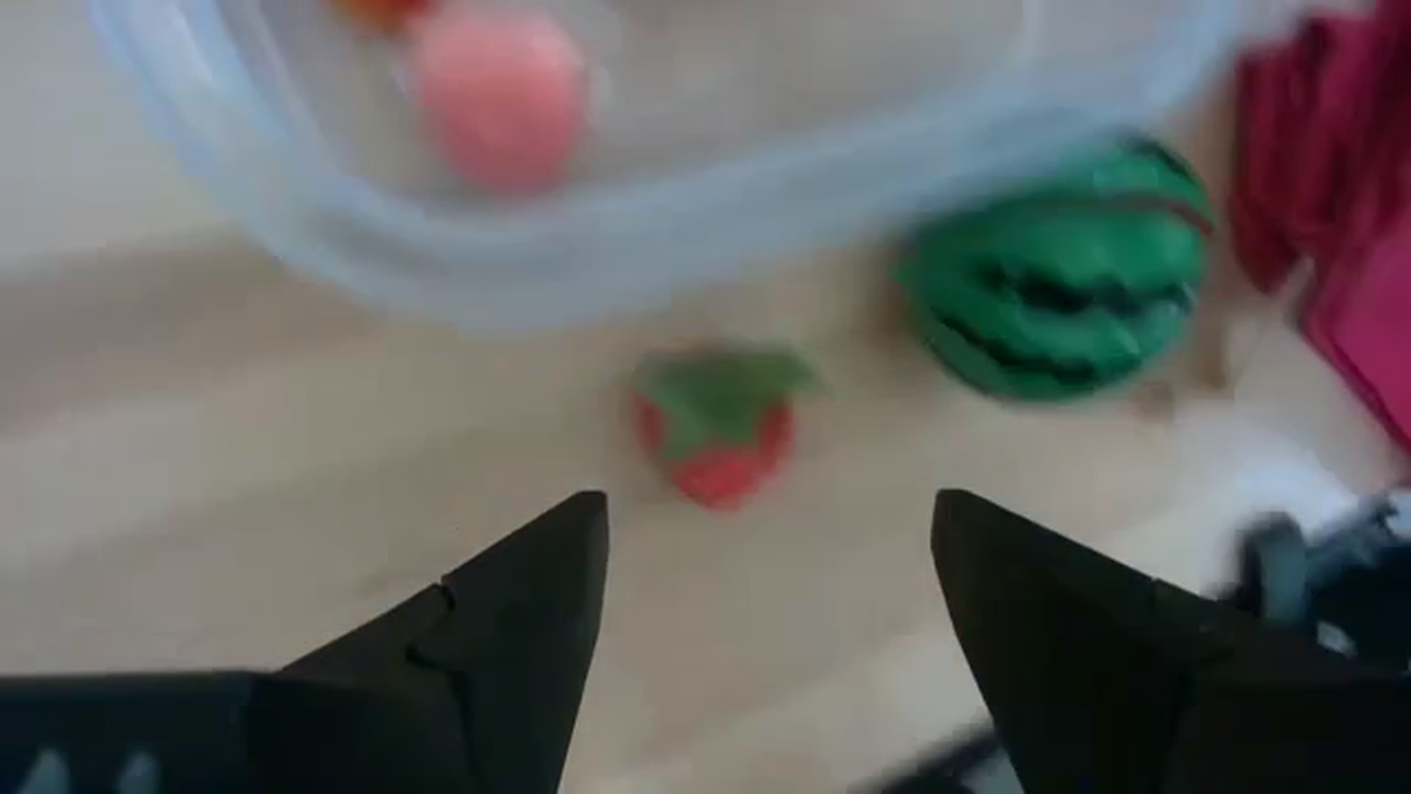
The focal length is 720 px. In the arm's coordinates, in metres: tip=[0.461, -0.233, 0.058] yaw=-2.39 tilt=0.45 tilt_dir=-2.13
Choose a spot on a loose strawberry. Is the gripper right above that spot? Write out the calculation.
Loose strawberry: pixel (717, 426)
Spot straight below the gripper: (695, 469)
Offset right in the image ~ 0.005 m
Offset up in the image ~ 0.008 m
Image right, in the arm's axes = (cos(yaw), sin(yaw)) = (cos(-2.39), sin(-2.39)) = (-0.731, -0.683)
Image up, in the arm's axes = (-sin(yaw), cos(yaw)) = (0.683, -0.731)
Move = offset right * image right + offset up * image up = 0.005 * (-0.731, -0.683) + 0.008 * (0.683, -0.731) = (0.002, -0.009) m
Target = tip + move = (0.461, -0.233) + (0.002, -0.009) = (0.463, -0.242) m
Length of the move = sqrt(0.002**2 + (-0.009)**2) = 0.009 m
Lined up (within 0.02 m)? 0.009 < 0.02, so yes
